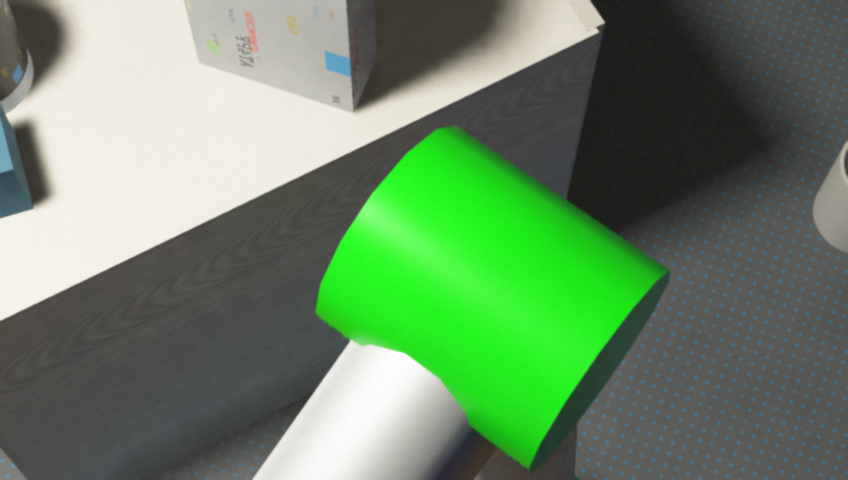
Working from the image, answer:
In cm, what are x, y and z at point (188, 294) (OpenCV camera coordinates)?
(-14.1, 3.3, 95.8)

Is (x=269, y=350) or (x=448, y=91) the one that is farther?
(x=269, y=350)

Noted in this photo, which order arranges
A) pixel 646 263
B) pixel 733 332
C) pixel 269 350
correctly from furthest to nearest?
pixel 733 332 → pixel 269 350 → pixel 646 263

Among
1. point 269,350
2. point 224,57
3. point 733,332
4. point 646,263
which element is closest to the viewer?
point 646,263

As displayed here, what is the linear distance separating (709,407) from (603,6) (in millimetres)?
364

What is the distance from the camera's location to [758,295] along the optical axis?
1271 millimetres

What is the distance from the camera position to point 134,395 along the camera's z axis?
105.3 centimetres

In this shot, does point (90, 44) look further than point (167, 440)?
No

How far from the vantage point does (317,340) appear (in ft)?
3.746

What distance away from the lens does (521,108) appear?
0.974 meters

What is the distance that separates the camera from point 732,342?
1255mm

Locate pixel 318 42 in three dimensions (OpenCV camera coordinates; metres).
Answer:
(-0.056, -0.105, 0.850)

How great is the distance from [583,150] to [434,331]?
2.844ft

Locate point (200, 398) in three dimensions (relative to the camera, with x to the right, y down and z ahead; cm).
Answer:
(-15.6, 11.1, 112.1)

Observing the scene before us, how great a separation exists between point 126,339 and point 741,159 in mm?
576

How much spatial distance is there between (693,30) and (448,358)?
0.948 meters

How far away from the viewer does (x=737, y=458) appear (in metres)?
1.218

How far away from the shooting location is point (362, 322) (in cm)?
48.2

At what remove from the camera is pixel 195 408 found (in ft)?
3.719

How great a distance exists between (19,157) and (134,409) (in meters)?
0.244

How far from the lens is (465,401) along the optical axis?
475 millimetres

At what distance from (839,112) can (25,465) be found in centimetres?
71.5

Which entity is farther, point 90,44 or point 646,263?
point 90,44
